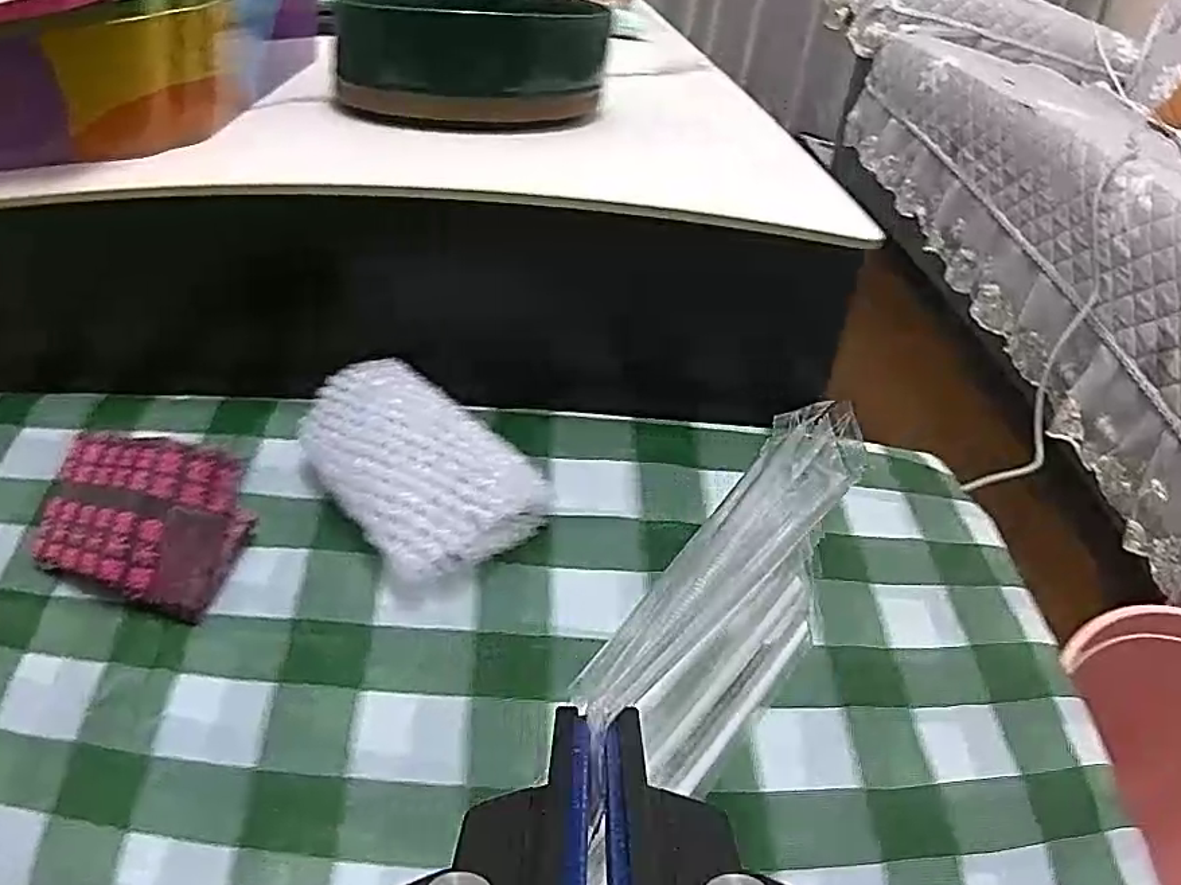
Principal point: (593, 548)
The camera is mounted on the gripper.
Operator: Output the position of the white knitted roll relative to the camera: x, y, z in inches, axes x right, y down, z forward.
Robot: (-2.2, -0.7, 10.6)
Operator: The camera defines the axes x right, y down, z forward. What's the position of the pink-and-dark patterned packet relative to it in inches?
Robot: (-5.9, 0.0, 9.6)
